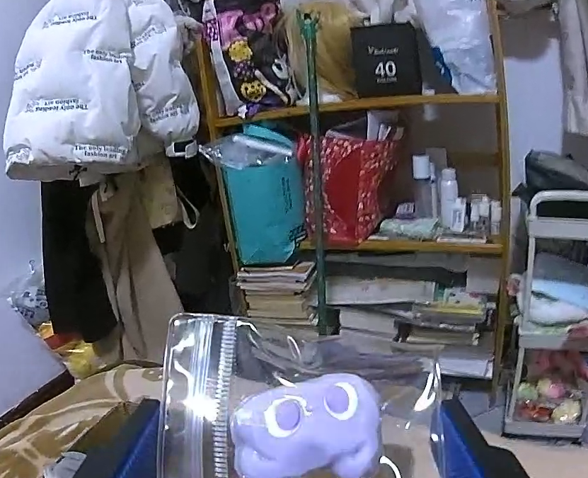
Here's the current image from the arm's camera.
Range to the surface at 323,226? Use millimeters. 1004 mm.
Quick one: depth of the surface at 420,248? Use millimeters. 958 mm.
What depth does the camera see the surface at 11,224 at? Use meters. 1.109 m.
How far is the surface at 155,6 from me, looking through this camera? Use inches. 36.0 in.
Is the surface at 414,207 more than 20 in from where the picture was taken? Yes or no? Yes.
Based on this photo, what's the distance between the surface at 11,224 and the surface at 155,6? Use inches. 29.1 in.
